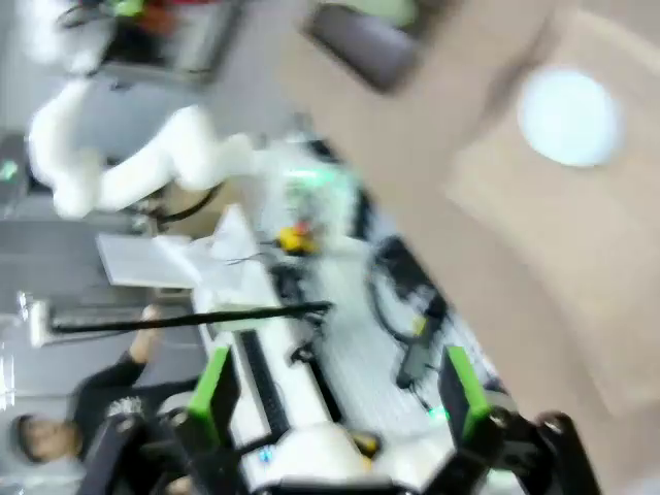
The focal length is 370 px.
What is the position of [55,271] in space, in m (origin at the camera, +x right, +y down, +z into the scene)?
(-2.645, 0.149, 2.842)

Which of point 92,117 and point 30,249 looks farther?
point 92,117

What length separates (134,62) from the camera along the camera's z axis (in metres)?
3.361

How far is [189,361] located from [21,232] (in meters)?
2.222

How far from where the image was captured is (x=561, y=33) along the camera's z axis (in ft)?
1.231

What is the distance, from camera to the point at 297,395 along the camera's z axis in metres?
1.020

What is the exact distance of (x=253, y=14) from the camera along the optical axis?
298.5 cm

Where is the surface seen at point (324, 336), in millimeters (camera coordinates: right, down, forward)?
(-30, 224, 1023)

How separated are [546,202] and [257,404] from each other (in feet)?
3.552

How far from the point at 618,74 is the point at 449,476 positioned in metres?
0.494

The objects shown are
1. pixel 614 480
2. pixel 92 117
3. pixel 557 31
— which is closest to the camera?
pixel 614 480

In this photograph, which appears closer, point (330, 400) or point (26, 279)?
point (330, 400)

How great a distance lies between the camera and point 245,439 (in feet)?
4.112

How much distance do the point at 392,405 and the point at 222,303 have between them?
818mm

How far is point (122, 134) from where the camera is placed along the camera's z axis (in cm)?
375.9

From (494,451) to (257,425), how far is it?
1.254 m

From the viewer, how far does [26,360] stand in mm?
2176

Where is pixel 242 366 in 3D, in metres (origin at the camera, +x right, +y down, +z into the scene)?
(-0.325, 0.389, 1.254)

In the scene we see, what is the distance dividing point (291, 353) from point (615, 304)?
84.1 centimetres

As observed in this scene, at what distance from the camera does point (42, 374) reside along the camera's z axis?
2205mm

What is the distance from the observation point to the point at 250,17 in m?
3.028

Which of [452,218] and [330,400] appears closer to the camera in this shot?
[452,218]

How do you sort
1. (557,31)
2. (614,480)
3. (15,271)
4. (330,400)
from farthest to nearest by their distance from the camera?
1. (15,271)
2. (330,400)
3. (557,31)
4. (614,480)
